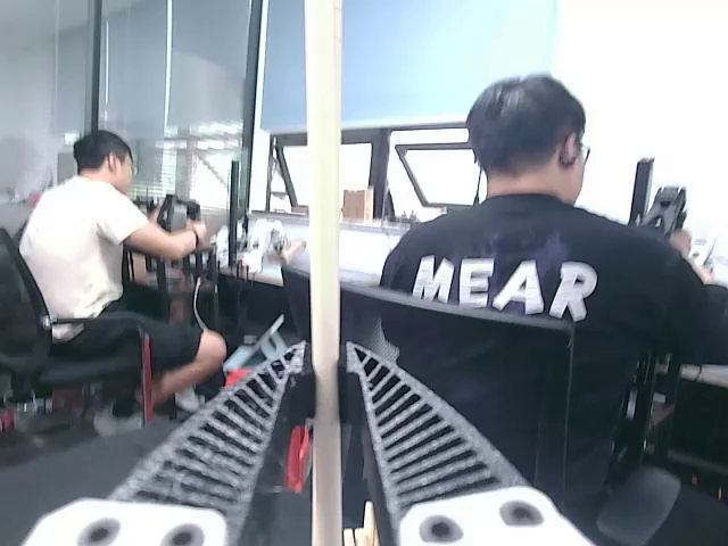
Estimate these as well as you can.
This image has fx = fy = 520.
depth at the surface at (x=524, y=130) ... 0.7 m
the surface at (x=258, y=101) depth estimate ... 2.9 m
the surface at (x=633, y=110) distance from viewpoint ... 1.8 m
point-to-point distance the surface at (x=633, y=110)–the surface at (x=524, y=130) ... 1.3 m
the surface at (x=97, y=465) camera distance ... 0.5 m
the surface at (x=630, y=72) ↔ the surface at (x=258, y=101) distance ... 1.9 m
